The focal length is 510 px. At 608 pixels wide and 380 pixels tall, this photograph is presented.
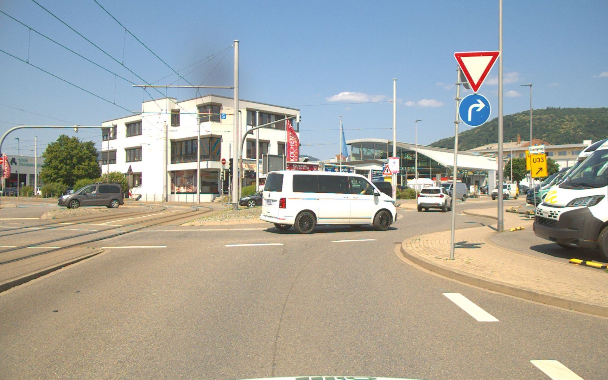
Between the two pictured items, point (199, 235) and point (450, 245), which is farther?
point (199, 235)

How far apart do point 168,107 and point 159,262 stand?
54222mm

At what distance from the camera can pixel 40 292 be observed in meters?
7.43

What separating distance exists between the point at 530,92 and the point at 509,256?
33.8m

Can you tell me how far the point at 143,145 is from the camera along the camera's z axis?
6466 centimetres

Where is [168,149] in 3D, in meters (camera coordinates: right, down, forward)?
(-16.95, -4.33, 61.63)

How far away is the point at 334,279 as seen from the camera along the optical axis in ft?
28.0

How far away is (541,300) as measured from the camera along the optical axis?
697cm

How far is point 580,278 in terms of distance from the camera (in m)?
7.96

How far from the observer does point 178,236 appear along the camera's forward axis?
1576cm

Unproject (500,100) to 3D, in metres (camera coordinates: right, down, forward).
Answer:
(5.77, -2.48, 15.37)

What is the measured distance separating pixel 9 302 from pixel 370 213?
12209mm

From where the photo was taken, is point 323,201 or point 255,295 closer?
point 255,295

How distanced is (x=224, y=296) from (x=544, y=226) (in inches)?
264

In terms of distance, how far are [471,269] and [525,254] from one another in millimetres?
1972

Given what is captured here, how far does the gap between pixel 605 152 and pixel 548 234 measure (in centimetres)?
202

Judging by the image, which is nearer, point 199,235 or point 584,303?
point 584,303

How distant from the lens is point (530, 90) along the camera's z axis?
40.0m

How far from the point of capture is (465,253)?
10412 millimetres

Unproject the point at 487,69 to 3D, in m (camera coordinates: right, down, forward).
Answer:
(3.34, -2.09, 9.56)

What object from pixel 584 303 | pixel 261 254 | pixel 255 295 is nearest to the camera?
pixel 584 303

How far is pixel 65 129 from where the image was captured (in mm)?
42887

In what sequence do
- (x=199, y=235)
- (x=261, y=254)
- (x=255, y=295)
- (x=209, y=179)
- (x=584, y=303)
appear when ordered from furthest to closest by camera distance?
(x=209, y=179) → (x=199, y=235) → (x=261, y=254) → (x=255, y=295) → (x=584, y=303)
